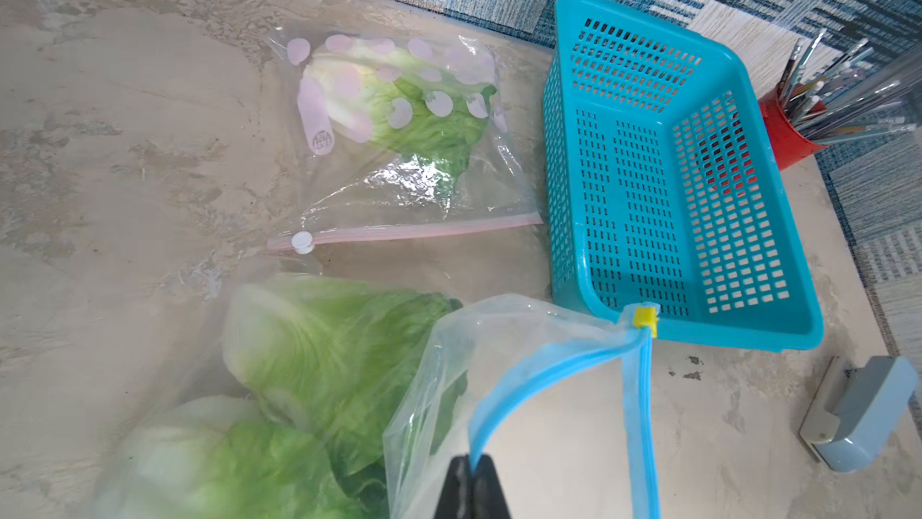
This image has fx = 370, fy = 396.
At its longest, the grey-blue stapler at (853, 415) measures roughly 6 inches.
